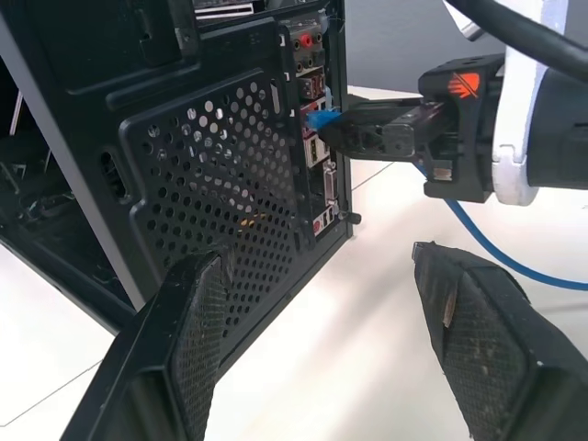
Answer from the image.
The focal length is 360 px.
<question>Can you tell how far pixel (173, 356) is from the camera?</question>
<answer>Depth: 6.1 cm.</answer>
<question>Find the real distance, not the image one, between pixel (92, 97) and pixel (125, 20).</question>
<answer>Best guess: 2.9 cm.</answer>
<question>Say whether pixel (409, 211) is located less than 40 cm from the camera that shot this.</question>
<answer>Yes.</answer>
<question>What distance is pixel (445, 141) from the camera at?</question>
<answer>Looks like 16.0 cm.</answer>
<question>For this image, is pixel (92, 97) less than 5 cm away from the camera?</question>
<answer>No.</answer>
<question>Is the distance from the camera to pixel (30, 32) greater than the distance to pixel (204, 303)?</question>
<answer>Yes.</answer>
